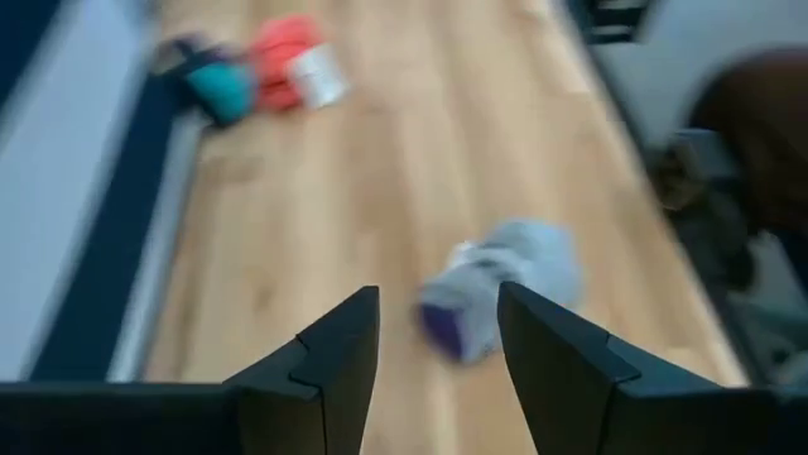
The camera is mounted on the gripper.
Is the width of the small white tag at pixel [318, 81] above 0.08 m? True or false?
False.
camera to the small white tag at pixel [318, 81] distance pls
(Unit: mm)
396 mm.
